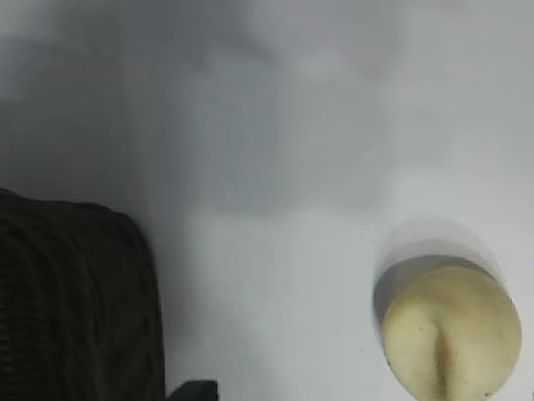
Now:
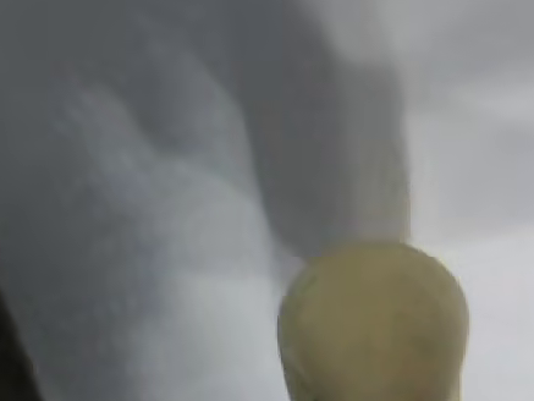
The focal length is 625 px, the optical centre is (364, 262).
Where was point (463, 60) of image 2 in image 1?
[445, 166]
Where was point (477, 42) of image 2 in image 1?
[453, 156]
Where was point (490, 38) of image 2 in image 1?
[461, 154]
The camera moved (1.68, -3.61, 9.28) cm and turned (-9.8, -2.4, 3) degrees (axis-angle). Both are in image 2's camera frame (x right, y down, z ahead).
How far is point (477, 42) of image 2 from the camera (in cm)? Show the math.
Match in image 1: (453, 156)
Lens distortion: small
Corrected for the turn = (453, 156) rotated by (9.8, 2.4, -3) degrees = (476, 35)
Disparity in y = 35 - 42 = -7 px, too small to triangulate
Depth by eye ~ 16.2 cm
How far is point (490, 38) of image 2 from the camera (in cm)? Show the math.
Match in image 1: (461, 154)
Lens distortion: small
Corrected for the turn = (461, 154) rotated by (9.8, 2.4, -3) degrees = (484, 32)
Disparity in x = 484 - 490 = -6 px, too small to triangulate
Depth by eye ~ 16.1 cm
